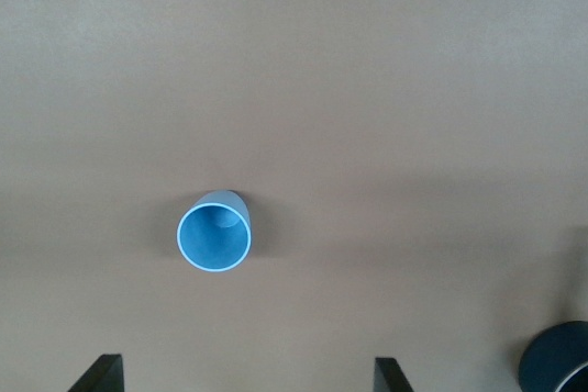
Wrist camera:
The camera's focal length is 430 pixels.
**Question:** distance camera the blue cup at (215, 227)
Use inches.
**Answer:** It's 21.6 inches away.

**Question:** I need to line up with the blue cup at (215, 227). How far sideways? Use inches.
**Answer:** About 2.7 inches to the left, I think.

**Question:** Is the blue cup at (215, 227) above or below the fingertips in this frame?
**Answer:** In the frame, the blue cup at (215, 227) is above the fingertips.

